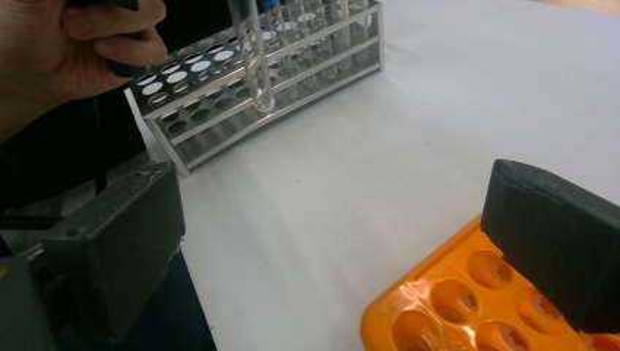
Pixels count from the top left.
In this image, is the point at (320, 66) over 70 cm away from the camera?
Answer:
no
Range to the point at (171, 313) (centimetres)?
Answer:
20.6 cm
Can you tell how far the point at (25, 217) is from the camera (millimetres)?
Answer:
1187 mm
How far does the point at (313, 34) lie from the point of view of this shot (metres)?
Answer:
0.293 m
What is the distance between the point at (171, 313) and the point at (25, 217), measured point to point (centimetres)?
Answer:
138.6 cm
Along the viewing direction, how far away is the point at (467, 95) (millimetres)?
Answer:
299 mm
